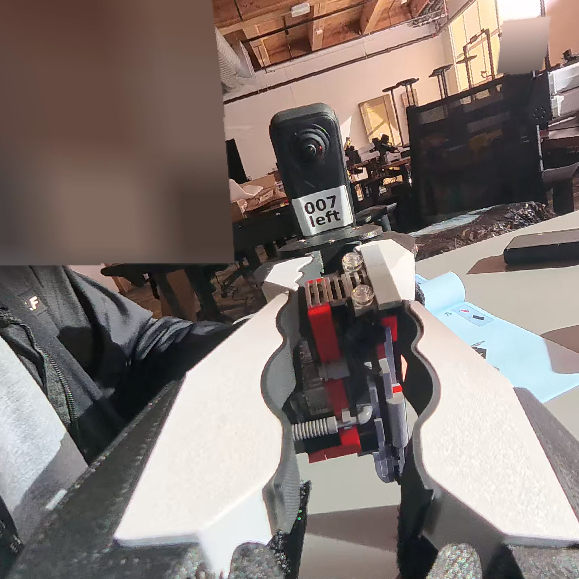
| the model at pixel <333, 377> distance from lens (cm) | 14.3 |
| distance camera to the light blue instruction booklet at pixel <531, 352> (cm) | 31.6 |
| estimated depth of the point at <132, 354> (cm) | 43.2 |
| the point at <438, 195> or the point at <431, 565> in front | point at <431, 565> |
